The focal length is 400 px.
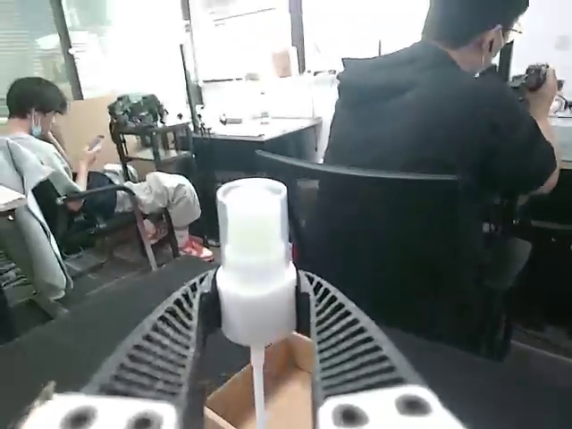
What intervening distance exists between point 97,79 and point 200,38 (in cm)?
85.8

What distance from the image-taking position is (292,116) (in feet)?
7.86

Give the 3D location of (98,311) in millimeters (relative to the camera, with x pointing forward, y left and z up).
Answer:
(659, 293, -164)

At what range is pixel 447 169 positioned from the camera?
697mm

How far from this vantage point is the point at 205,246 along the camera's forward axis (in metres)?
2.19

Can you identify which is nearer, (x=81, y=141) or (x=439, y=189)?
(x=439, y=189)

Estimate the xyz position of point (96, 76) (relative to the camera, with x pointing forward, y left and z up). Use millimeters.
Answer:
(3021, 1356, 995)

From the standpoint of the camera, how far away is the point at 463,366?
48.7 cm

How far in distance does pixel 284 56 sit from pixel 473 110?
1.91 metres

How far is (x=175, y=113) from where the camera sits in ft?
7.94

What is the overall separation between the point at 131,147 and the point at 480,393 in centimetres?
218.3

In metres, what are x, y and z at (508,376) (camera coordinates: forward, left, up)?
(0.467, -0.263, -0.192)

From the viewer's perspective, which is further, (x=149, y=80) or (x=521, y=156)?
(x=149, y=80)

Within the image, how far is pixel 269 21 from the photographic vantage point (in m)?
2.50

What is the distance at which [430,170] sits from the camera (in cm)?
70.7

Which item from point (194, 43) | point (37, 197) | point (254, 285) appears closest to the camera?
point (254, 285)

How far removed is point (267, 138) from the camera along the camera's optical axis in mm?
2001

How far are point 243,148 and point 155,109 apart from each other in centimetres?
51.6

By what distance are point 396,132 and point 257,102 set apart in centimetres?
189.9

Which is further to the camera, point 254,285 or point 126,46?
point 126,46

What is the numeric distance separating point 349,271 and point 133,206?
141.3 cm

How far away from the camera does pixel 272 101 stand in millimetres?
2468

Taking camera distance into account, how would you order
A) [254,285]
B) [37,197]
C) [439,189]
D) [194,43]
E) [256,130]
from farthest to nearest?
[194,43], [256,130], [37,197], [439,189], [254,285]
